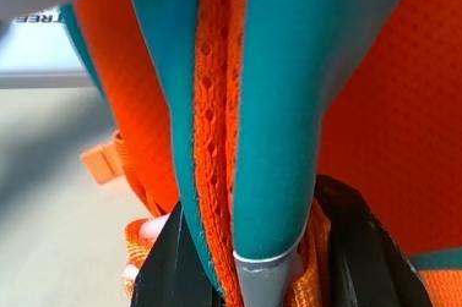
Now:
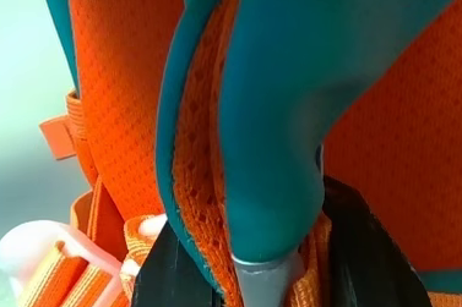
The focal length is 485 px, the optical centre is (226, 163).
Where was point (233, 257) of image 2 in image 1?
moved
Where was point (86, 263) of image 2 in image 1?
hidden
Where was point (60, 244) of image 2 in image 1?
hidden
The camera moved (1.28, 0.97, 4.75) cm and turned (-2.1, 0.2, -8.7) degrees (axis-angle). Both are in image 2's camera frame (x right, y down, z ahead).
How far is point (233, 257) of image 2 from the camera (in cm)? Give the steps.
Same point in image 1: it moved, so can't triangulate
Depth by eye ≈ 8.2 cm
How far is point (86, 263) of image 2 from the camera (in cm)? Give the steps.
Same point in image 1: hidden, so can't triangulate
Depth by eye ≈ 12.5 cm
